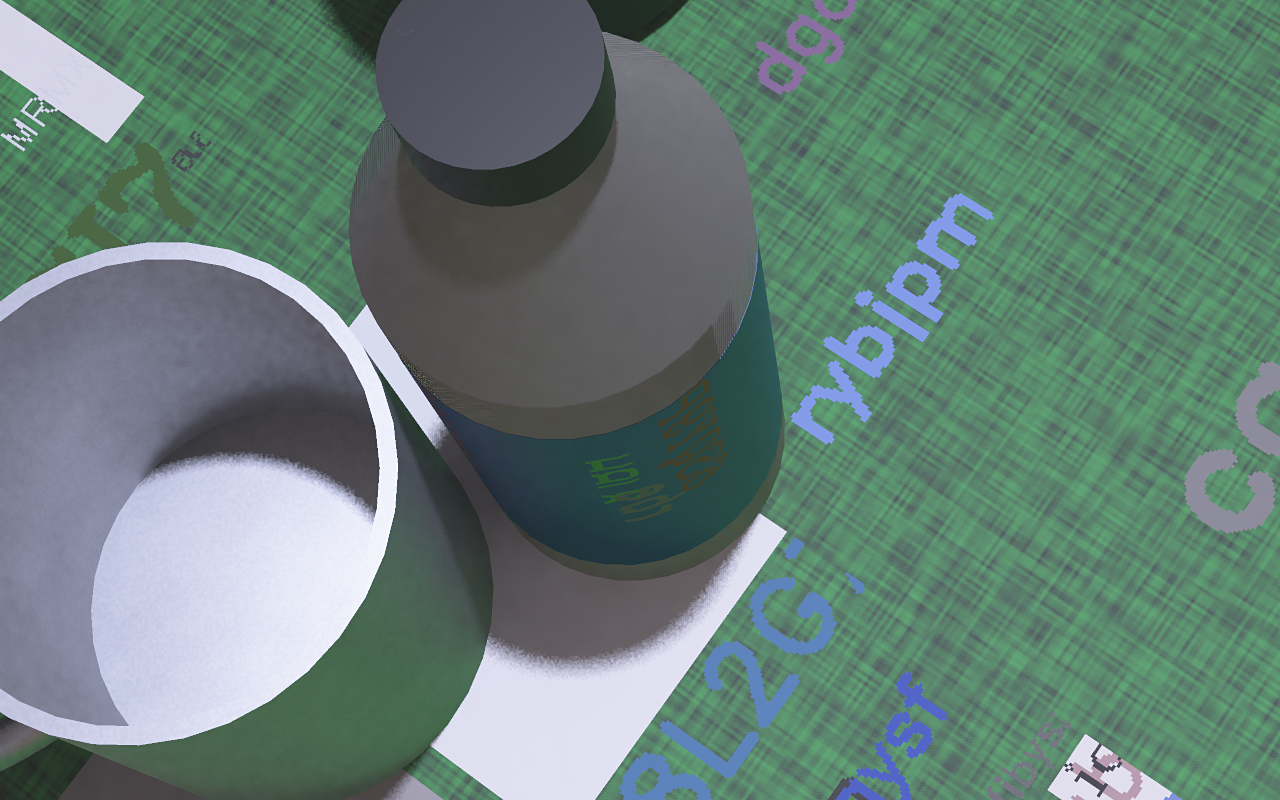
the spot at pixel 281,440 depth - 46.6 cm
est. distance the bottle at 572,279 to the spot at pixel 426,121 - 3.7 cm
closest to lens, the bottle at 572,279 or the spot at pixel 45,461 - the bottle at 572,279
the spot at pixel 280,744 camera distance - 38.5 cm
